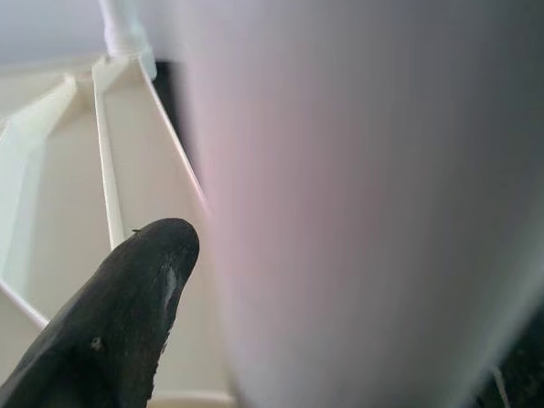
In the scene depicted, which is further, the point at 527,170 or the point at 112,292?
the point at 527,170

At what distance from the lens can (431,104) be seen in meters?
0.095

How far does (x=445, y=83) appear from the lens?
0.093 metres

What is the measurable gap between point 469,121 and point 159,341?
3.49 inches

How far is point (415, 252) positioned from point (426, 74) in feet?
0.156

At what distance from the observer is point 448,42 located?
95mm

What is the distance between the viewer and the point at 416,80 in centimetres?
9.8

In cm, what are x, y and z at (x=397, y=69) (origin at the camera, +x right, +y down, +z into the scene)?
(3.5, -3.8, 10.4)

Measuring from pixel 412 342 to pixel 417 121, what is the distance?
0.055 metres

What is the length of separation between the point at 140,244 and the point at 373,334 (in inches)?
2.18

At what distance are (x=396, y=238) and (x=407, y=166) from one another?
0.063ft

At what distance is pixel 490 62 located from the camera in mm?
89

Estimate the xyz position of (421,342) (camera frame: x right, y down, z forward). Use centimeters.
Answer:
(3.0, 2.8, 7.3)

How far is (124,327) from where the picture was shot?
2.38 inches

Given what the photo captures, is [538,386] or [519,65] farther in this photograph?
[519,65]

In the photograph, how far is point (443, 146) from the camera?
0.092 metres

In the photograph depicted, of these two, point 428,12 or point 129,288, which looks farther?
point 428,12

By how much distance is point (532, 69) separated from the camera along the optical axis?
8.8cm

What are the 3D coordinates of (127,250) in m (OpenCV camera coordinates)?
(-0.033, 0.011, 0.084)

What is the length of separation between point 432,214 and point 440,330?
0.029 meters

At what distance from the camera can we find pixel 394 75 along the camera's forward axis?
0.104 m
